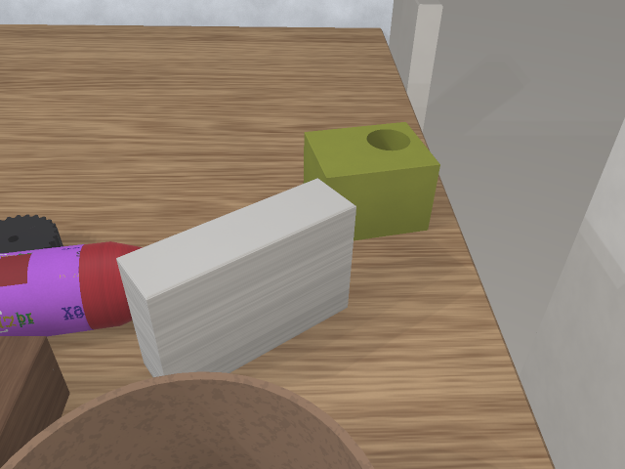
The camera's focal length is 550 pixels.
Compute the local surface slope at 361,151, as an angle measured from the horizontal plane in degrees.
0 deg
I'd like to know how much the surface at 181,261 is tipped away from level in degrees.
0 deg
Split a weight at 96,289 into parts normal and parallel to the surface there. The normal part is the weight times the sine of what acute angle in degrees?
37 deg
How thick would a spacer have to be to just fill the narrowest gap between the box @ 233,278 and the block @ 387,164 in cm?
3.0 cm
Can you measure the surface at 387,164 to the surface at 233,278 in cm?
13.1 cm
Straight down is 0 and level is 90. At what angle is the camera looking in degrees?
51 deg
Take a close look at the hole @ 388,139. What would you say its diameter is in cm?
2.7 cm
